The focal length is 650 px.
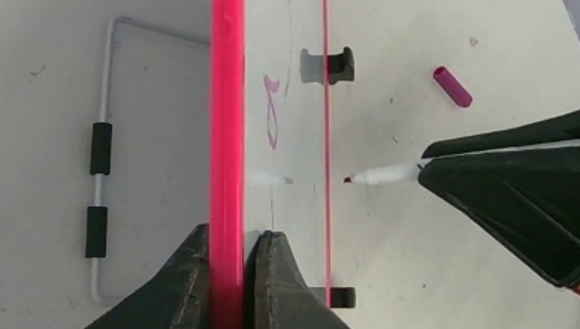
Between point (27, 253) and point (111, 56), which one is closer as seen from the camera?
point (27, 253)

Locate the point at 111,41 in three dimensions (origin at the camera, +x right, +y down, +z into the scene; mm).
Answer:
(-96, -66, 344)

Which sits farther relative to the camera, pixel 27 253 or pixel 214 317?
pixel 27 253

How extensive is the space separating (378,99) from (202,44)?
0.514 ft

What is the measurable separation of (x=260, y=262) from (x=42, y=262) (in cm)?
22.4

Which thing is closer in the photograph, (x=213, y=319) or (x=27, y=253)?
(x=213, y=319)

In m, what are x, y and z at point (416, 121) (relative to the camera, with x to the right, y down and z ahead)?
(0.098, -0.033, 0.511)

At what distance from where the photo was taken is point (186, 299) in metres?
0.10

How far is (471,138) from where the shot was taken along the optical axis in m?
0.30

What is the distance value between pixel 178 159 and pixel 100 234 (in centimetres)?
6.3

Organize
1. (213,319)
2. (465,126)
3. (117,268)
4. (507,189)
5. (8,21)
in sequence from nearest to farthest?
(213,319) < (507,189) < (8,21) < (117,268) < (465,126)

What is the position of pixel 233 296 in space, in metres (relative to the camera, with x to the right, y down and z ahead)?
(-0.010, 0.023, 0.112)

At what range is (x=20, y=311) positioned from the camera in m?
0.30

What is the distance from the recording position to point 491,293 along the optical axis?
555 millimetres

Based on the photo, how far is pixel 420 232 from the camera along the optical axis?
501mm

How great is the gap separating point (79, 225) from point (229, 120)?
23.0 centimetres

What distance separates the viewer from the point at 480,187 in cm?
29.2

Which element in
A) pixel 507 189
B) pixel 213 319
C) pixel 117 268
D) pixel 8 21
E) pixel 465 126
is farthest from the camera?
pixel 465 126

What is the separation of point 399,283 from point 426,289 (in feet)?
0.11

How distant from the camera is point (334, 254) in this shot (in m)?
0.44

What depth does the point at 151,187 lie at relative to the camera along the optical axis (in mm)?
352

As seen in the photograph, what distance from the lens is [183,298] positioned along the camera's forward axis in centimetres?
9.9
